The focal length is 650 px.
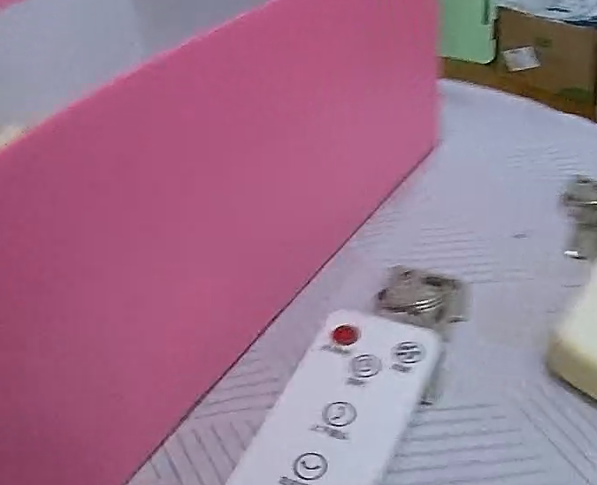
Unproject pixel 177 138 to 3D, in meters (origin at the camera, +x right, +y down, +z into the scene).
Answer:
(-0.031, -0.028, 0.170)

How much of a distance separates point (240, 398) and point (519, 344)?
0.334ft

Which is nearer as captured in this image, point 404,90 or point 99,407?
point 99,407

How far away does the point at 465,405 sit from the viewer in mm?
209

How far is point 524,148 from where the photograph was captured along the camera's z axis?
0.331m

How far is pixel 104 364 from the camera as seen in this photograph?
168 mm

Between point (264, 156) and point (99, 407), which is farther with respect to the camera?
point (264, 156)

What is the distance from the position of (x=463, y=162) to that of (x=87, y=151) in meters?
0.221

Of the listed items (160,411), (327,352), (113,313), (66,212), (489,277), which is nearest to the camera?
(66,212)

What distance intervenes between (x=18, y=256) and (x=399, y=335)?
134 mm

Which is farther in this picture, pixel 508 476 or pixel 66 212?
pixel 508 476

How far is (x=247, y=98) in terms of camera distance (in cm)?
19.0

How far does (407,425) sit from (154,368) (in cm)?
7.9

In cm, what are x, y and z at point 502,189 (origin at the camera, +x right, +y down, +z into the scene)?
(9.6, -2.7, 30.4)

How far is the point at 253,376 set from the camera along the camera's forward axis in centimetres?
22.3

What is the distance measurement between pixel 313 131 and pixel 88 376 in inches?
4.47

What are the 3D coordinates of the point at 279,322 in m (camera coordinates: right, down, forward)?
(-0.007, 0.029, 0.241)

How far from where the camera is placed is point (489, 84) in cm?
219.5

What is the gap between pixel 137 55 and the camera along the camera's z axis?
0.414 metres

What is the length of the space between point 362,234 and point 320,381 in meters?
0.085

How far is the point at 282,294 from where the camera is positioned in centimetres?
23.8

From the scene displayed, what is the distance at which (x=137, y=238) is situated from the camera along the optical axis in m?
0.166

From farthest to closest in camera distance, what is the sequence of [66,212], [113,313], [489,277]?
[489,277]
[113,313]
[66,212]
